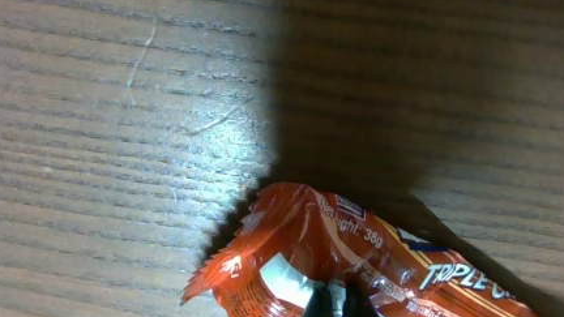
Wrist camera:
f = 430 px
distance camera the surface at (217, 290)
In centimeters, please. Approximately 10.2 cm
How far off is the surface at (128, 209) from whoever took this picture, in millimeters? Approximately 111 mm
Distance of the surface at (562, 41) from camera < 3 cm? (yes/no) No
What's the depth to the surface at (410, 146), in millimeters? Approximately 91 mm
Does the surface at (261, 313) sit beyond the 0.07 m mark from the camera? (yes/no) Yes
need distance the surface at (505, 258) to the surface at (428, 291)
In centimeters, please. Approximately 2.4 cm
